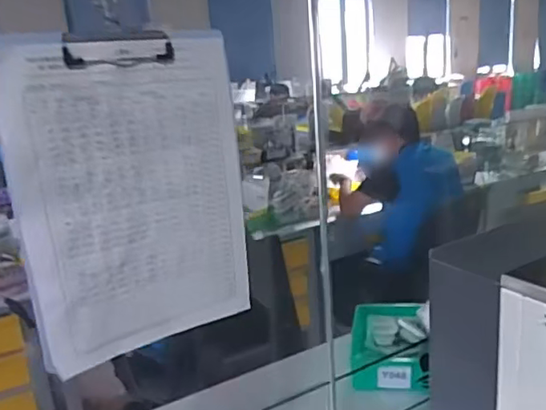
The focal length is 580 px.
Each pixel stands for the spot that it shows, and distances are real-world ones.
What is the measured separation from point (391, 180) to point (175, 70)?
244.1 centimetres

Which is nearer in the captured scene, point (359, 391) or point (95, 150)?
point (95, 150)

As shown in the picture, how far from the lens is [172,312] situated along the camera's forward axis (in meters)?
0.626

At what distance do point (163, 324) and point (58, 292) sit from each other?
0.114 m

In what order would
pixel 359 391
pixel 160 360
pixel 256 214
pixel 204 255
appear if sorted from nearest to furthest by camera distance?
pixel 204 255 < pixel 359 391 < pixel 160 360 < pixel 256 214

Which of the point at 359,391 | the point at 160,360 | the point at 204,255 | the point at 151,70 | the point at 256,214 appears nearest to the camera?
the point at 151,70

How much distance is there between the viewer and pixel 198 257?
2.076 ft

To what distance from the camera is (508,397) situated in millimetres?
561

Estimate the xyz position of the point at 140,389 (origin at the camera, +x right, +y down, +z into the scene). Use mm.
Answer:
(-481, 682, 2210)

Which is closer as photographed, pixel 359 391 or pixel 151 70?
pixel 151 70

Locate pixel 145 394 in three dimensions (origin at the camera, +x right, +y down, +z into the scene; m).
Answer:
(-0.448, 0.675, 2.131)

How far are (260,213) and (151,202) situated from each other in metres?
2.218

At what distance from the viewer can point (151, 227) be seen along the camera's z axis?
1.951ft

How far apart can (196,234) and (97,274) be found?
0.344 feet

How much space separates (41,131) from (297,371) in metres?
0.873

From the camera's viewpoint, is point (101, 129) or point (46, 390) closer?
point (101, 129)

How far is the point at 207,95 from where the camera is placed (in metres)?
0.604

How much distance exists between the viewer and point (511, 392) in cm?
55.6

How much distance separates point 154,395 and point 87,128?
1.740 meters

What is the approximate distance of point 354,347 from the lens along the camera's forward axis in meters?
1.536

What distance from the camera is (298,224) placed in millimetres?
2748

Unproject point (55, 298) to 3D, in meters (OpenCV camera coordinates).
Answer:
(-0.194, 0.085, 0.554)

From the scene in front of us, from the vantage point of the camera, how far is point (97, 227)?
0.568 meters
